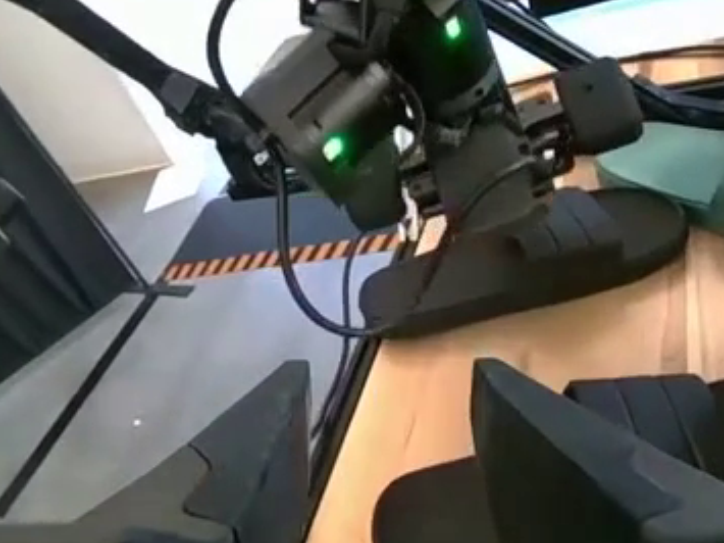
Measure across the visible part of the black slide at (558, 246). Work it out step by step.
Actual span ≈ 26.4 cm
Edge pixels: (360, 303), (681, 211)
Span in the image = √((681 − 360)² + (303 − 211)²) = 334 px
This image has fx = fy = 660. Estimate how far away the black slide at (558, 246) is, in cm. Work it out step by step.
Depth = focal length × actual span ÷ span in the image = 660 × 26.4 ÷ 334 = 52.2 cm
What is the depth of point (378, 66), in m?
0.29
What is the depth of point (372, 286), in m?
0.58
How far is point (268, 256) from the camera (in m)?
2.48
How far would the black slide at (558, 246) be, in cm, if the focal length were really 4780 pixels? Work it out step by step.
Depth = focal length × actual span ÷ span in the image = 4780 × 26.4 ÷ 334 = 377.8 cm
